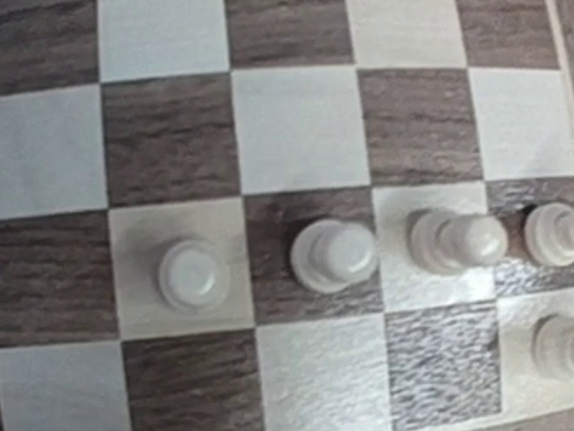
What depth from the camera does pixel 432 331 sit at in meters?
0.14

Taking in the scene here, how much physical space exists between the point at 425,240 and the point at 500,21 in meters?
0.07

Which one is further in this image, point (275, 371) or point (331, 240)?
point (275, 371)

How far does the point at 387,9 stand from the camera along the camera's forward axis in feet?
0.47

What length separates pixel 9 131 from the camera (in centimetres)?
12.6

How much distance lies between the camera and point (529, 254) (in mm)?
143

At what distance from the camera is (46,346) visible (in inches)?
4.82

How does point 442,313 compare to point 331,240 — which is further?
point 442,313

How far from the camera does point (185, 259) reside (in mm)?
104

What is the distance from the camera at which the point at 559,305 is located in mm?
143

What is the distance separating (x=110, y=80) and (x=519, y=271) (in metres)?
0.11

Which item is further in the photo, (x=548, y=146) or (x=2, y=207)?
(x=548, y=146)

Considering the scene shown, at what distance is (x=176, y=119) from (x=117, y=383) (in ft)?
0.20

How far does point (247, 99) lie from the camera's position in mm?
135

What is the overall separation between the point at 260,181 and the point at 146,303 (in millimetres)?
38

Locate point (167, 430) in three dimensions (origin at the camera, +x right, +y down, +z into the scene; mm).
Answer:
(-27, 49, 125)

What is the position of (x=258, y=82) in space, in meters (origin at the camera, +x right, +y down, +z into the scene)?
(-0.007, -0.031, 0.136)

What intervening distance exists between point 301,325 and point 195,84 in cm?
6.1

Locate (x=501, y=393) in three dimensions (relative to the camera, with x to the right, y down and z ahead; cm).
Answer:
(5.5, 4.5, 13.8)

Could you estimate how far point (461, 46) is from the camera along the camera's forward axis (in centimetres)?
14.6

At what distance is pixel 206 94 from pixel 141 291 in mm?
47
